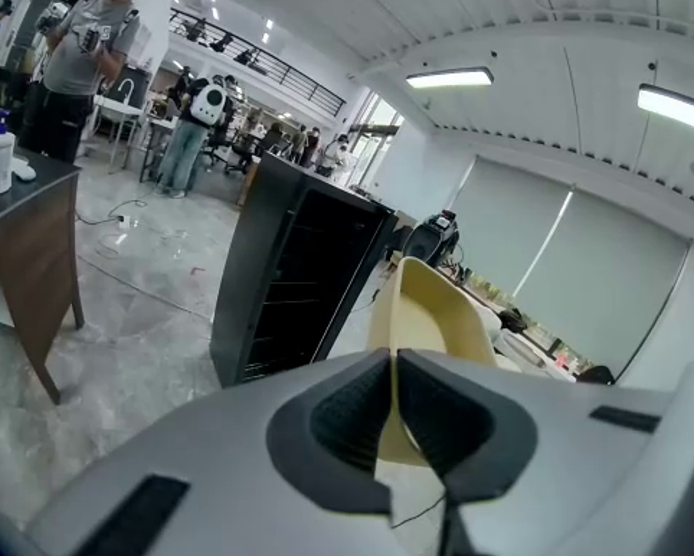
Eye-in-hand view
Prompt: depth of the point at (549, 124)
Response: About 149.1 centimeters from the camera.

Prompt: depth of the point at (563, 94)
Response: About 96.9 centimeters from the camera.

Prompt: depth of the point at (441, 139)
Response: About 342.3 centimeters from the camera.

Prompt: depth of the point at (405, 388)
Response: About 10.3 centimeters from the camera.

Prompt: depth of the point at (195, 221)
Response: About 215.3 centimeters from the camera.

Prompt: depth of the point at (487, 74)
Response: About 113.3 centimeters from the camera.

